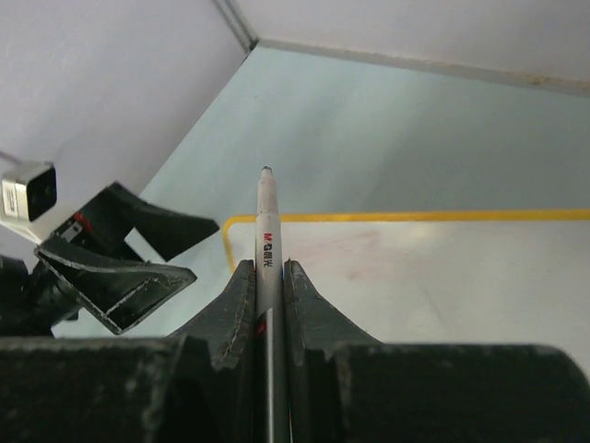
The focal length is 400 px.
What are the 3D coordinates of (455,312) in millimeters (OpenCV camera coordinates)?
(115, 65, 291)

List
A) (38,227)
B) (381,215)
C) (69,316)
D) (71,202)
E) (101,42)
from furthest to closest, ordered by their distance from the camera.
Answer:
1. (71,202)
2. (101,42)
3. (69,316)
4. (38,227)
5. (381,215)

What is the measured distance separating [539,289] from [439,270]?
2.39 inches

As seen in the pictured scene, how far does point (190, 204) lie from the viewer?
25.59 inches

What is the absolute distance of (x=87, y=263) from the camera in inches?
12.01

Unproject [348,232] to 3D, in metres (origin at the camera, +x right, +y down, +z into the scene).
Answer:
(0.040, 0.008, 0.304)

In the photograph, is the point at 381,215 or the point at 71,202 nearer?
the point at 381,215

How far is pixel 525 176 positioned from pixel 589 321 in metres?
0.229

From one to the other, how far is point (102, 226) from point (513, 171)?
44.0 centimetres

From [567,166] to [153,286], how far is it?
43.1 cm

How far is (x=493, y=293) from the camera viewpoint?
27.4 centimetres

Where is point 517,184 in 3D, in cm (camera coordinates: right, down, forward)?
(24.1, -4.0, 44.2)

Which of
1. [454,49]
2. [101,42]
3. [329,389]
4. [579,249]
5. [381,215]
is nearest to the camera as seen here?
[329,389]

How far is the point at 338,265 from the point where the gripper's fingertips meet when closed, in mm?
177

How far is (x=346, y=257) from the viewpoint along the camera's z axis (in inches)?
12.32

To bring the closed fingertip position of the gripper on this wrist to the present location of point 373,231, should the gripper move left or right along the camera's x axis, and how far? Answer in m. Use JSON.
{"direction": "right", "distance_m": 0.066}

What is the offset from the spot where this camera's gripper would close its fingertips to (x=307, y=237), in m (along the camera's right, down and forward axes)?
(0.018, -0.005, 0.173)

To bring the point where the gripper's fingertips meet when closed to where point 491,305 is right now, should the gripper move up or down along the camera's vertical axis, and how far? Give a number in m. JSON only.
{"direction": "down", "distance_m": 0.039}

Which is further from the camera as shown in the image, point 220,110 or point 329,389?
point 220,110

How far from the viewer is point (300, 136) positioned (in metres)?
0.620

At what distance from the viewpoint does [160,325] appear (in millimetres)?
556

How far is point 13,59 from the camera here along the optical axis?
557 mm

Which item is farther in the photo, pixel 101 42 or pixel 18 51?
pixel 101 42

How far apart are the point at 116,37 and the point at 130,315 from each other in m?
0.531

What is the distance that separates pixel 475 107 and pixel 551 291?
322 mm

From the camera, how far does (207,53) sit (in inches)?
30.92

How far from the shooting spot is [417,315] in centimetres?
30.6
